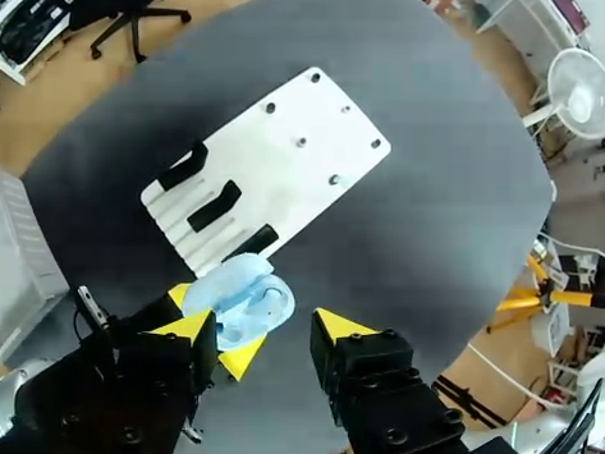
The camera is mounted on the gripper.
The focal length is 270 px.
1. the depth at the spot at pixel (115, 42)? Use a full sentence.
In camera coordinates, the spot at pixel (115, 42) has a depth of 970 mm.
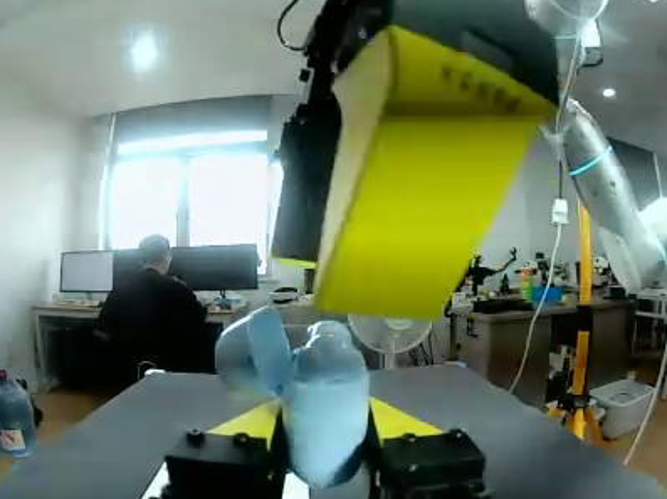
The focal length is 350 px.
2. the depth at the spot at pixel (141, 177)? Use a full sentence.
In camera coordinates, the spot at pixel (141, 177) has a depth of 2868 mm.
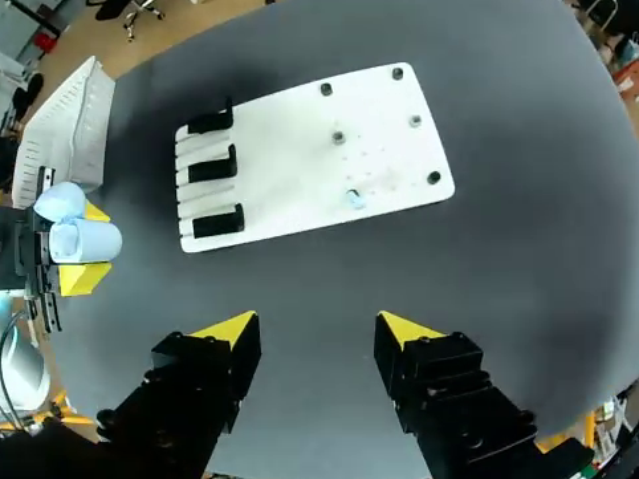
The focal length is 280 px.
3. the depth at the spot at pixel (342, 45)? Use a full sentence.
In camera coordinates, the spot at pixel (342, 45) has a depth of 278 mm.
